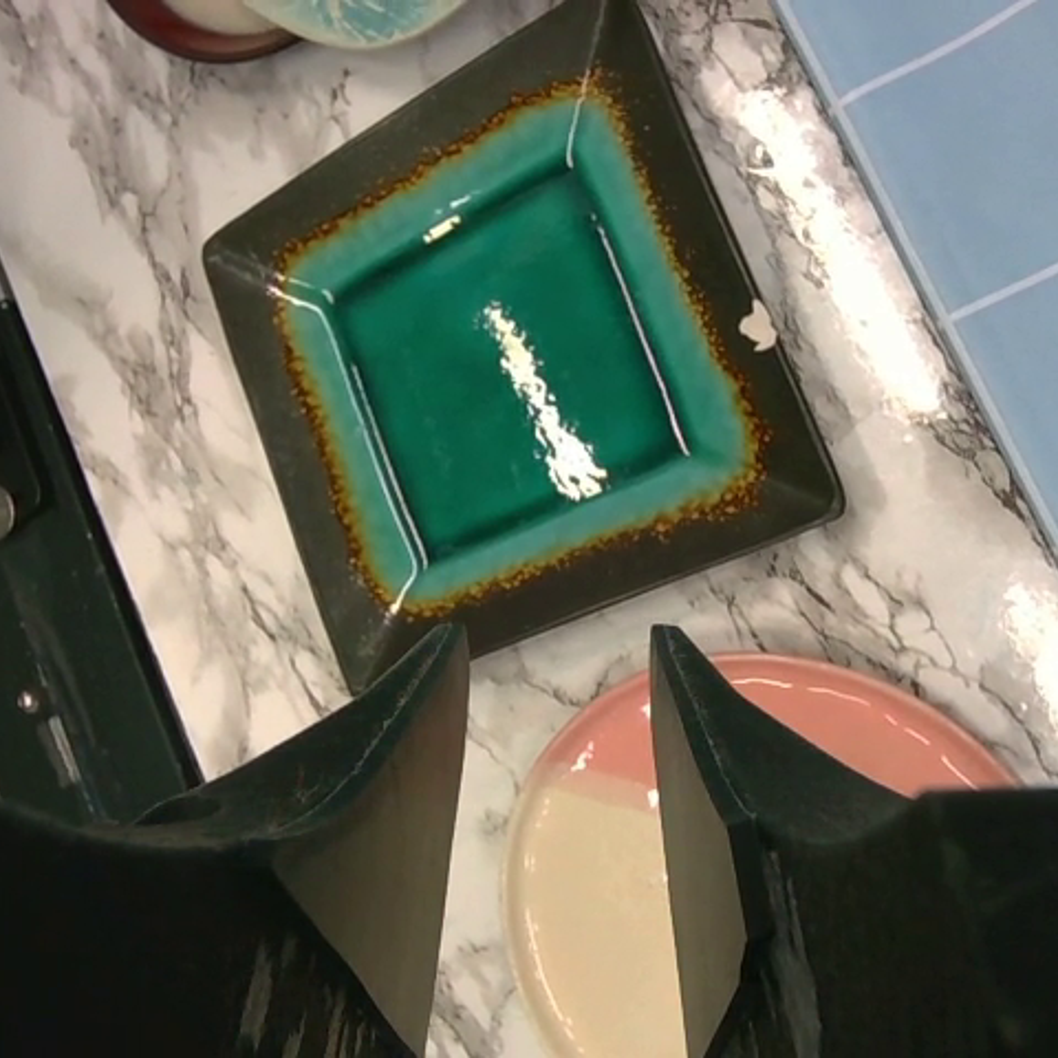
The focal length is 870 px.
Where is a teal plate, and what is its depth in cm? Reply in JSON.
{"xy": [525, 419], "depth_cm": 33.3}
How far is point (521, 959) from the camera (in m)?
0.35
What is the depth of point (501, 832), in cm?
35.9
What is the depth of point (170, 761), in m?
0.42
